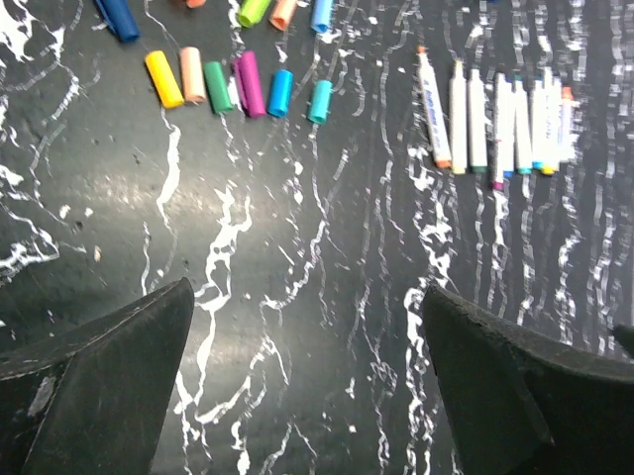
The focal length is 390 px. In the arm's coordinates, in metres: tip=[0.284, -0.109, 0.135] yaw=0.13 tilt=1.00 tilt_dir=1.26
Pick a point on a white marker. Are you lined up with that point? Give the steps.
White marker: pixel (426, 71)
Where the gripper would land, going straight down: (203, 268)
Error right in the image ≈ 0.209 m
Error up in the image ≈ 0.177 m
Image right, in the arm's axes = (cos(yaw), sin(yaw)) = (cos(0.13), sin(0.13)) = (0.992, 0.130)
Image up, in the arm's axes = (-sin(yaw), cos(yaw)) = (-0.130, 0.992)
Move = error right × image right + error up × image up = 0.209 × (0.992, 0.130) + 0.177 × (-0.130, 0.992) = (0.184, 0.203) m
Goal = tip + move = (0.284, -0.109) + (0.184, 0.203) = (0.468, 0.094) m
Distance to move = √(0.184² + 0.203²) = 0.274 m
Lined up (within 0.02 m)? 0.274 ≥ 0.02, so no
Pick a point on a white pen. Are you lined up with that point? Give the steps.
White pen: pixel (476, 86)
Where the gripper would land, going straight down: (203, 268)
Error right in the image ≈ 0.279 m
Error up in the image ≈ 0.177 m
Image right, in the arm's axes = (cos(yaw), sin(yaw)) = (cos(0.13), sin(0.13)) = (0.992, 0.130)
Image up, in the arm's axes = (-sin(yaw), cos(yaw)) = (-0.130, 0.992)
Move = error right × image right + error up × image up = 0.279 × (0.992, 0.130) + 0.177 × (-0.130, 0.992) = (0.254, 0.212) m
Goal = tip + move = (0.284, -0.109) + (0.254, 0.212) = (0.538, 0.103) m
Distance to move = √(0.254² + 0.212²) = 0.331 m
Lined up (within 0.02 m)? 0.331 ≥ 0.02, so no
